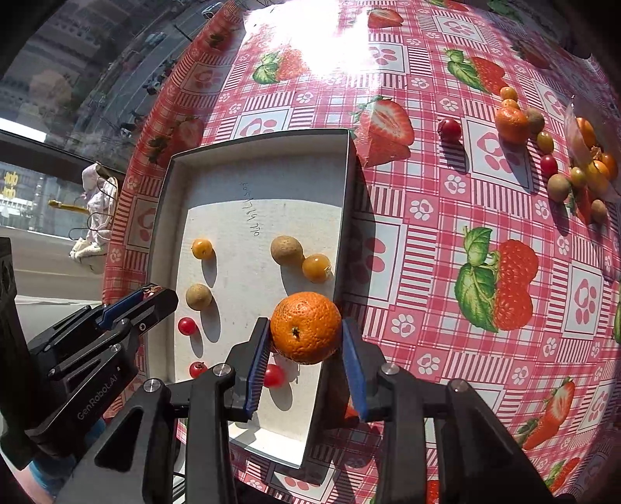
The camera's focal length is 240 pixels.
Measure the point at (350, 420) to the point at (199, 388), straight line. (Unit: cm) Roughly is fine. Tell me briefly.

Best guess: 17 centimeters.

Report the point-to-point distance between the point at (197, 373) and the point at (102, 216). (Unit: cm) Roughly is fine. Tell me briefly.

Around 61 centimeters.

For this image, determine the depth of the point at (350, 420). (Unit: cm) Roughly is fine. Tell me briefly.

Close to 18 centimeters.

